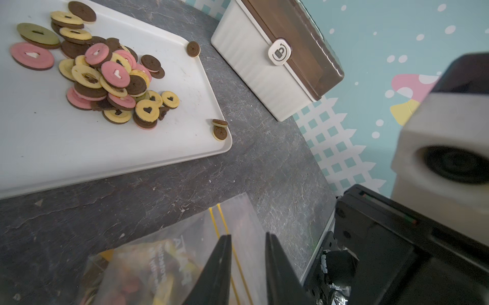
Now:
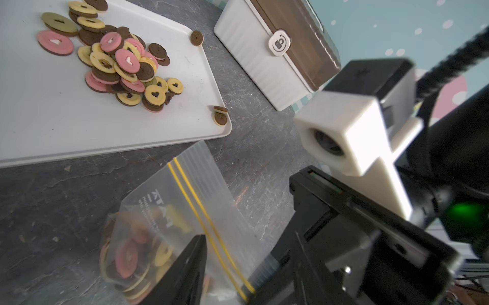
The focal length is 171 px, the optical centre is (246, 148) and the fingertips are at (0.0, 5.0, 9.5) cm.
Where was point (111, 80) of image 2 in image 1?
[97, 96]
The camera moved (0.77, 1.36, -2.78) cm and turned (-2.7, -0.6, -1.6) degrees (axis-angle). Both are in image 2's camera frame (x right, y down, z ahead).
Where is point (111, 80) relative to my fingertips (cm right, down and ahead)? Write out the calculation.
Same point in image 1: (97, 96)
Lens distortion: small
With the camera's turn undone = (97, 96) rotated by (2.7, 0.6, 1.6) degrees = (99, 83)
Shift in x = 99 - 111 = -12 px
Pixels from centre = 99 - 246 = -147 px
Depth = (focal length * move right - pixels from centre * move ahead) / shift = (171 * 0.77 - (-147) * (-2.78)) / (-12) = (131.67 - 408.66) / (-12) = -276.99 / (-12) = 23.1 cm
Right of the camera ~ -18.3 cm
Down from the camera ~ -8.6 cm
From the fingertips = (right, down, depth) - fingertips = (-18.3, -8.6, 23.1) - (0.0, 5.0, 9.5) = (-18.3, -13.6, 13.6) cm
Would the fingertips close on that exact spot? no
